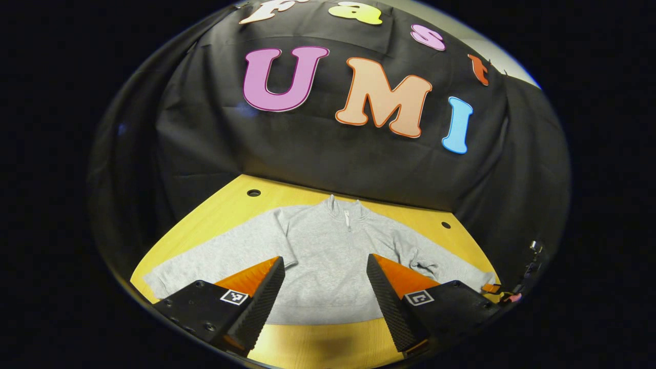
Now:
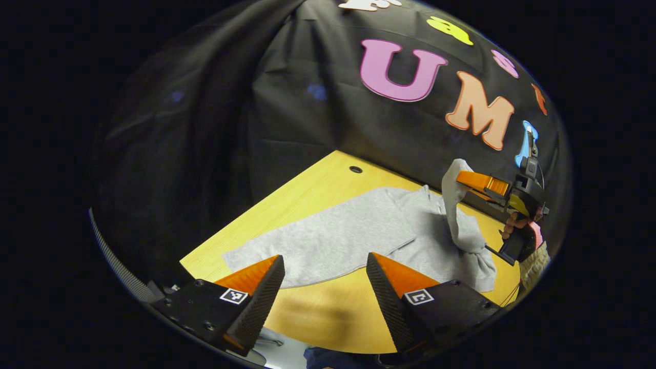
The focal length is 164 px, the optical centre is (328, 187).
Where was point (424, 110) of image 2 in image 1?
[312, 114]
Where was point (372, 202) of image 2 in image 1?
[256, 226]
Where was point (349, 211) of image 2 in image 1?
[229, 240]
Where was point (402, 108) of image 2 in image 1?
[288, 118]
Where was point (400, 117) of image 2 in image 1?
[286, 128]
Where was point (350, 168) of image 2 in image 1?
[249, 192]
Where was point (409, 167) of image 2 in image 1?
[311, 179]
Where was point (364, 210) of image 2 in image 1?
[245, 237]
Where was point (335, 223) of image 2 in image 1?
[213, 253]
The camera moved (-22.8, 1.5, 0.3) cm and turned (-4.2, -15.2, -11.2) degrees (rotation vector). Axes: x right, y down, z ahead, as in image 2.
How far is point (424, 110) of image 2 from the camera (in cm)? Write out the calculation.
Same point in image 1: (312, 114)
Lens distortion: too large to triangulate
Depth: about 47.0 cm
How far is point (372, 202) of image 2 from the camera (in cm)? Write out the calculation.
Same point in image 1: (256, 226)
Lens distortion: too large to triangulate
Depth: about 46.0 cm
